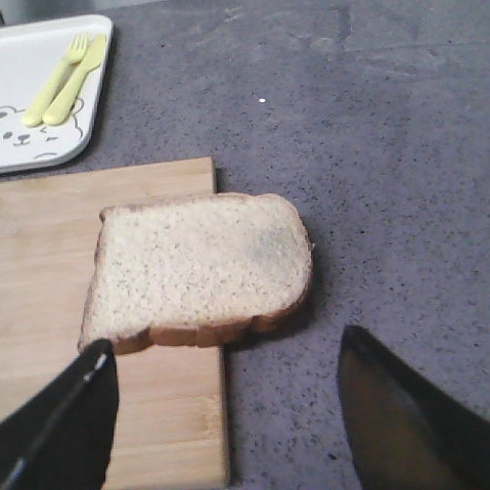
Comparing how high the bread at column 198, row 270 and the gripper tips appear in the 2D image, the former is higher.
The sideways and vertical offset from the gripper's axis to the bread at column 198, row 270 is 1.8 centimetres to the left and 5.8 centimetres down.
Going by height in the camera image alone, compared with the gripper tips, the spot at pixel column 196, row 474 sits lower.
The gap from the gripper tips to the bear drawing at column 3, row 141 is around 43.6 centimetres.
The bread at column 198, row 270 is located 19.1 centimetres from the end effector's fingertips.
